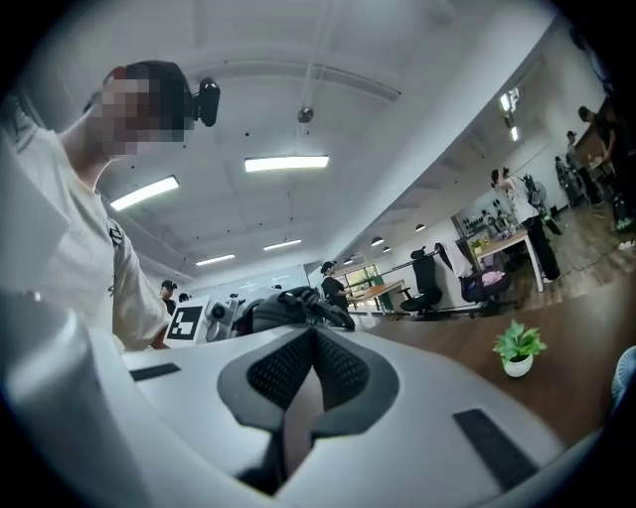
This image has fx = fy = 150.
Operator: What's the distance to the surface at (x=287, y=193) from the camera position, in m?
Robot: Roughly 3.748 m from the viewpoint.
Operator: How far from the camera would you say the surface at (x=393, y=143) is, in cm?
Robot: Estimated at 210.4 cm.
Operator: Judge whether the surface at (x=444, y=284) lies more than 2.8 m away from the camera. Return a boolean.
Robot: False
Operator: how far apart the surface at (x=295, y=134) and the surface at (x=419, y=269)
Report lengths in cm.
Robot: It comes to 310.3 cm.
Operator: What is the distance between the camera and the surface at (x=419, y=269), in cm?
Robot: Its depth is about 211.8 cm.
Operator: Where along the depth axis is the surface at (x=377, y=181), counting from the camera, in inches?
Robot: Looks like 107.7 in.
